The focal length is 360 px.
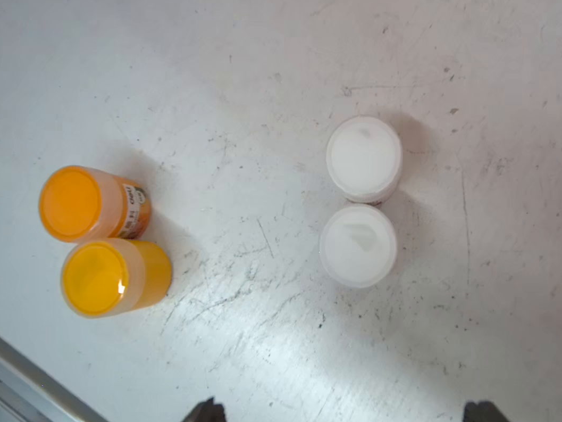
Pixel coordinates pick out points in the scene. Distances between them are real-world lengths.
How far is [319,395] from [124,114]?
17.8 cm

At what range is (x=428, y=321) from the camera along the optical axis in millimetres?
166

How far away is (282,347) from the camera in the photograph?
0.186m

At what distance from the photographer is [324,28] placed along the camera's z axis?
195mm

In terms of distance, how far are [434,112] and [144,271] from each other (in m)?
0.161

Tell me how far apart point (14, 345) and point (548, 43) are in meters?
0.324

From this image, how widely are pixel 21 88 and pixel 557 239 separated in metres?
0.307

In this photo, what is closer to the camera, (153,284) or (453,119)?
(453,119)

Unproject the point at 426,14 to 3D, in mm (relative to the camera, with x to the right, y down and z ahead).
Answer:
(77, -97, 180)

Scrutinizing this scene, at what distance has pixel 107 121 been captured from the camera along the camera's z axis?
0.227 metres

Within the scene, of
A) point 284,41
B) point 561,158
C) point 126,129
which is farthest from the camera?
point 126,129

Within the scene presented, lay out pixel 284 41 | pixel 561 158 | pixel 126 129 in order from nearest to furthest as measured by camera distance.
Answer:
pixel 561 158 < pixel 284 41 < pixel 126 129

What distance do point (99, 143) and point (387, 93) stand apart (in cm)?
16.2

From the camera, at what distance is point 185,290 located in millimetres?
204

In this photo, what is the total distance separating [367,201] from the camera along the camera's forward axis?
157 millimetres

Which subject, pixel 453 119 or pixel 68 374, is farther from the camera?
pixel 68 374

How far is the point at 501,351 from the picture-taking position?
15.4 centimetres

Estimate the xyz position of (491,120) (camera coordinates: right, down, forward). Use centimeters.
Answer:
(10.7, -4.3, 16.5)

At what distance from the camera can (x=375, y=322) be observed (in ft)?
0.568

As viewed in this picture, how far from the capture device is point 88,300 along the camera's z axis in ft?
0.589

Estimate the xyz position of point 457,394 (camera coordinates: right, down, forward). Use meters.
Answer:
(0.085, 0.083, 0.158)

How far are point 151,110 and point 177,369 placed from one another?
13.2 cm
